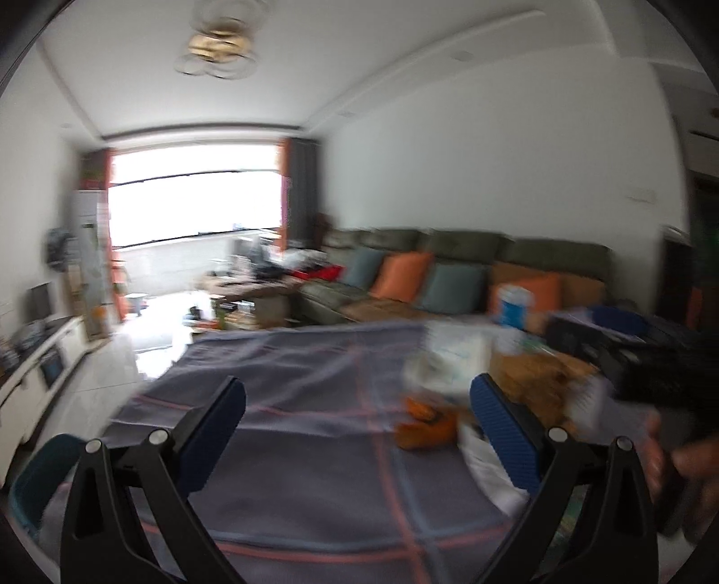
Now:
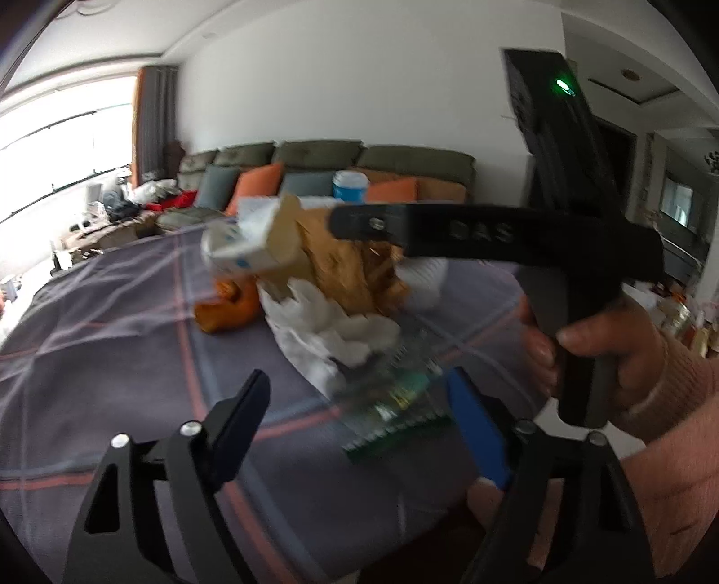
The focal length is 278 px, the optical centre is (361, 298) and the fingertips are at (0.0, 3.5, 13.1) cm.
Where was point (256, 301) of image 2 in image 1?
[453, 429]
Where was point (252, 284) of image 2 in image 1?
[451, 414]
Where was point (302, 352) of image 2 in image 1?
[498, 482]
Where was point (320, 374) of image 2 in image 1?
[506, 499]
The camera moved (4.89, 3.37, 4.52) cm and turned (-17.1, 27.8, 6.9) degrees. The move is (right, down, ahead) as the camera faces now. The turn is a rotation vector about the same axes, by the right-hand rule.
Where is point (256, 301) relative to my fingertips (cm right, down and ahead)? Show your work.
Same point in image 1: (453, 429)
Lens distortion: too large to triangulate
Depth by eye ≈ 19.9 cm
Right of the camera ≈ -7.9 cm
Down from the camera ≈ 0.2 cm
Offset = (right, down, depth) - fingertips = (-7.9, 0.2, 19.9) - (0.0, 3.5, 13.1) = (-7.9, -3.3, 6.8) cm
Between the fingers? no
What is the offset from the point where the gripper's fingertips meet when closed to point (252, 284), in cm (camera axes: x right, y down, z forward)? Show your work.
Same point in image 1: (451, 414)
Lens distortion: too large to triangulate
Depth by eye ≈ 19.7 cm
Right of the camera ≈ -8.2 cm
Down from the camera ≈ -1.0 cm
Offset = (right, down, depth) - fingertips = (-8.2, -1.0, 19.7) - (0.0, 3.5, 13.1) = (-8.2, -4.5, 6.6) cm
Between the fingers? no
